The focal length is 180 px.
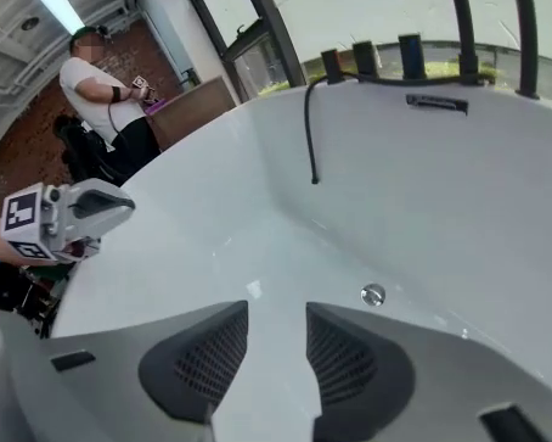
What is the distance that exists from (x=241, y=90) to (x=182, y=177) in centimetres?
151.7

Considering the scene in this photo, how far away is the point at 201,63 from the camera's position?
4.468 feet

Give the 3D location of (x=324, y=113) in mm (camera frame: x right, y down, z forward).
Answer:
(125, -276, 424)

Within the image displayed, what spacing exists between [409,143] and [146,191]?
81.0 centimetres

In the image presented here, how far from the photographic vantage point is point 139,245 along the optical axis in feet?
1.95

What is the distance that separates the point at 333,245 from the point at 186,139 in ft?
2.26

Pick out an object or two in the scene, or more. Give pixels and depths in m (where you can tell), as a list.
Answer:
- person (103,88)
- black hose (313,167): 0.552 m
- stopper (373,296)

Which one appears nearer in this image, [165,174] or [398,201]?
[398,201]

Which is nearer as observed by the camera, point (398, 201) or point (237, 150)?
point (398, 201)

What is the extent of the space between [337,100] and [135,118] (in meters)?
1.13

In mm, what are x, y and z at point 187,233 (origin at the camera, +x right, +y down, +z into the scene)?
(-368, 53, 723)

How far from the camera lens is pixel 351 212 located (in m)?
0.52

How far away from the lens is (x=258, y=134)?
72.4cm

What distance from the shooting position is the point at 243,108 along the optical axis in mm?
684

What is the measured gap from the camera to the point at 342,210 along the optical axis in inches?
21.73

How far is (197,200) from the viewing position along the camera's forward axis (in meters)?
0.71

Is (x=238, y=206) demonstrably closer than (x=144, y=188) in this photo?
No

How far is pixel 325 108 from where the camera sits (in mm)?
413
